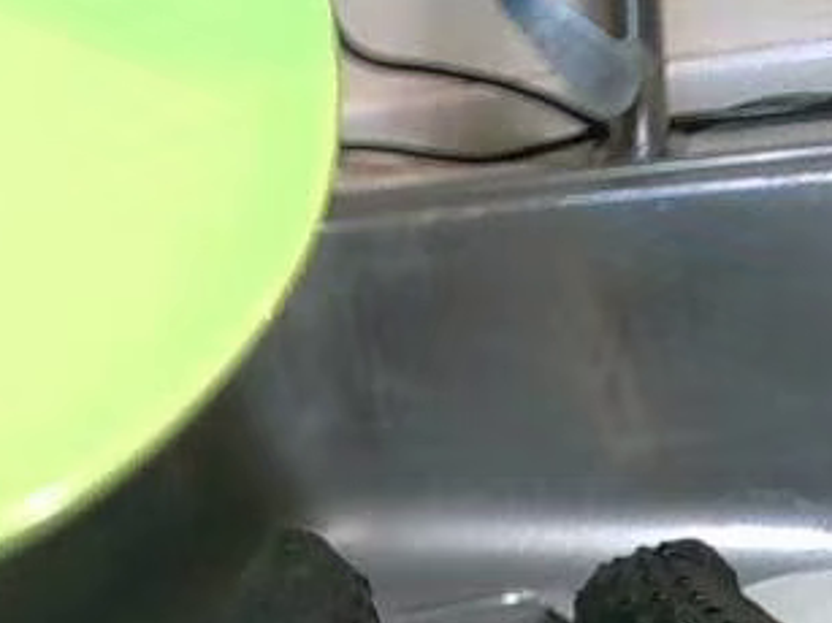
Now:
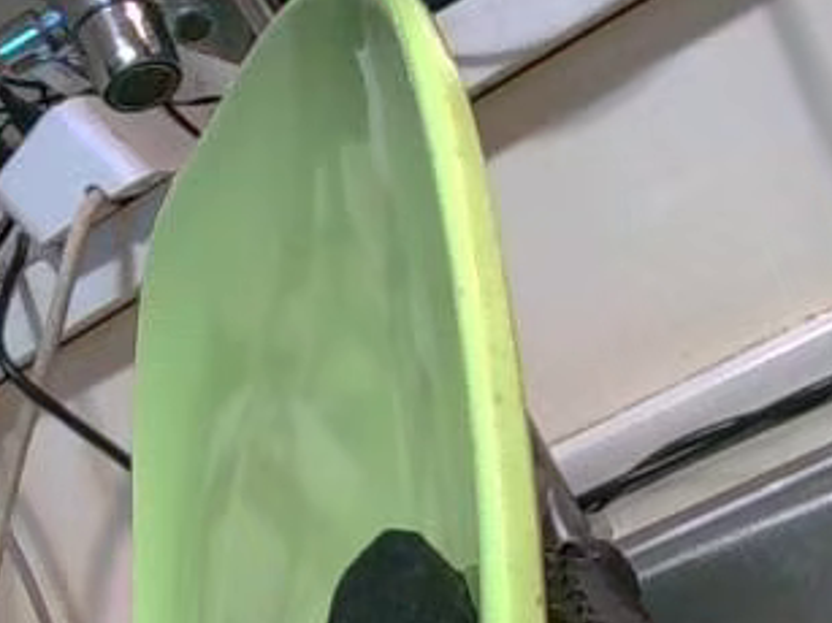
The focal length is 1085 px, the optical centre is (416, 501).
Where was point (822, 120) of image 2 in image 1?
out of view
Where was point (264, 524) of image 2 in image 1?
out of view
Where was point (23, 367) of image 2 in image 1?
out of view
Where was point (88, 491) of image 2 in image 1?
out of view
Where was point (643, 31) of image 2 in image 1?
out of view
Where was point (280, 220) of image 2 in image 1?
out of view
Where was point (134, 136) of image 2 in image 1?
out of view
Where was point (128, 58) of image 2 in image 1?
out of view
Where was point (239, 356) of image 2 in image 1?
out of view
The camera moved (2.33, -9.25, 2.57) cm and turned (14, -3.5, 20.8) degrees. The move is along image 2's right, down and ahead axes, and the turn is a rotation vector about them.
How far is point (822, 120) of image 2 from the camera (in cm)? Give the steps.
Same point in image 1: out of view, so can't triangulate
Estimated depth ~ 48.7 cm
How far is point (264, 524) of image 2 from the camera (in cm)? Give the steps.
Same point in image 1: out of view, so can't triangulate
Estimated depth ~ 20.9 cm
